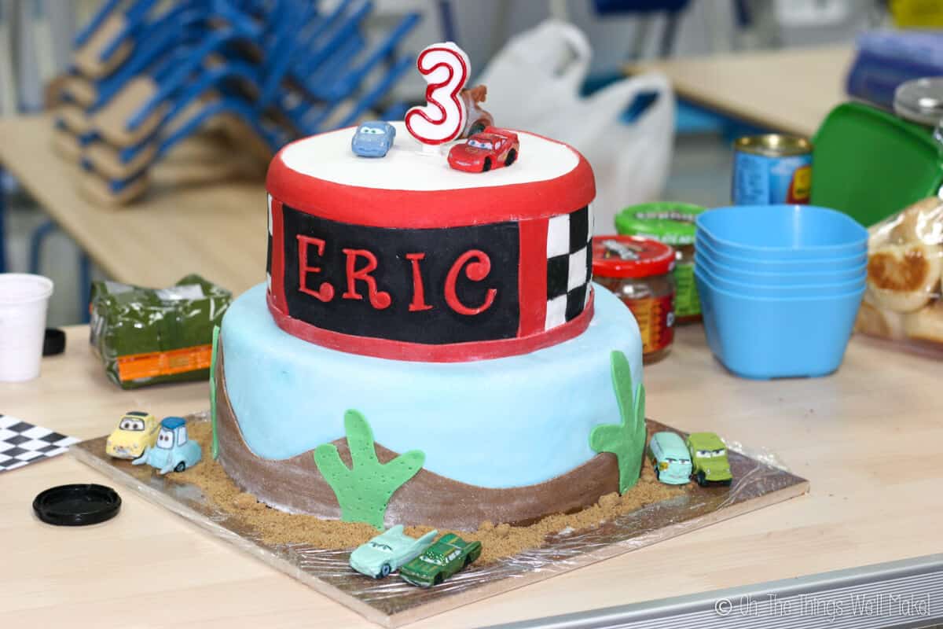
[INFO] the surface at column 406, row 236 camera depth: 3.6 feet
[INFO] sensor-to-two-tier fondant cake distance: 3.7 feet
[INFO] the glass jar with lid at column 640, row 286 depth (from camera): 4.5 feet
[INFO] 3D distance between the number 3 candle at column 440, row 94 and the glass jar with lid at column 640, row 286: 0.8 feet
[INFO] sensor-to-blue plastic tub at column 781, row 232 distance: 4.7 feet
[INFO] the plastic bag at column 589, row 119 z distance from camera: 6.7 feet
